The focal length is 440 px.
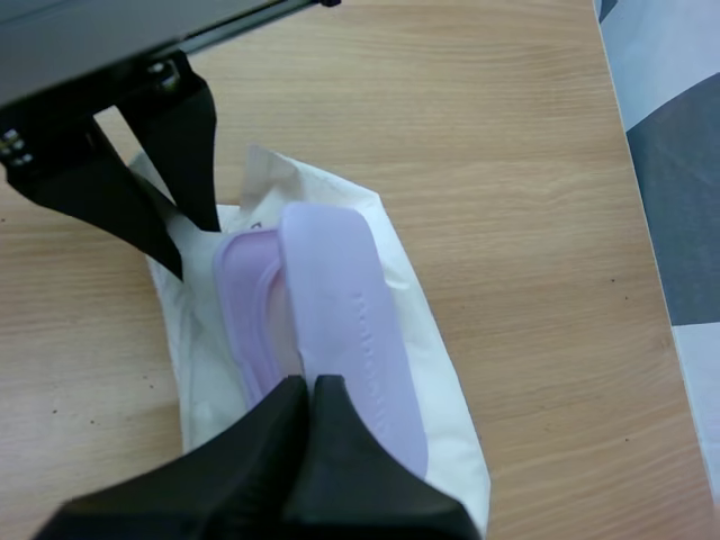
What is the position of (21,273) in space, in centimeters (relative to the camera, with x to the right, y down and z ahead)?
(-15.8, 0.0, 20.0)

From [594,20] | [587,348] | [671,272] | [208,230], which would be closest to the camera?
[208,230]

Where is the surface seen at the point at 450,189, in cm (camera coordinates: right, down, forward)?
(5.6, -5.4, 27.6)

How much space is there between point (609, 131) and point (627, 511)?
26.4cm

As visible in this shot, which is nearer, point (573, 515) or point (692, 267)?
point (573, 515)

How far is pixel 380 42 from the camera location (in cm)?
27.9

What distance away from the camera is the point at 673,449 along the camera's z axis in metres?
0.294

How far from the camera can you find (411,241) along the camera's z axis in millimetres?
262

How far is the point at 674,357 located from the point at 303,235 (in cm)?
30.3

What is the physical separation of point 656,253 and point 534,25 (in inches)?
7.56

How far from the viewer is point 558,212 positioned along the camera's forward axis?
0.298m

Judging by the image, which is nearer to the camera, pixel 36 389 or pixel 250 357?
pixel 250 357

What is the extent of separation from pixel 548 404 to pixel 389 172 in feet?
0.571

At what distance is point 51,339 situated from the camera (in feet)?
0.653

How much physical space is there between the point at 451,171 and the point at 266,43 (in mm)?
136

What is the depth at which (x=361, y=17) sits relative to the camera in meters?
0.278

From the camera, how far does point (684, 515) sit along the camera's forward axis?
287 mm

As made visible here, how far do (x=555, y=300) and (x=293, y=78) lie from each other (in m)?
0.216

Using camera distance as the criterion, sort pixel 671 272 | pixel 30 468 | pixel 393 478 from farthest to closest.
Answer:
1. pixel 671 272
2. pixel 30 468
3. pixel 393 478

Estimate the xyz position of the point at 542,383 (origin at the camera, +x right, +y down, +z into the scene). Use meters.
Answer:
(0.113, 0.068, 0.272)

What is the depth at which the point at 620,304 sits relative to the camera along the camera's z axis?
0.301m

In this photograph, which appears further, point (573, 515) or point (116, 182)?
point (573, 515)

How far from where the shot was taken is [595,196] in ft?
1.020
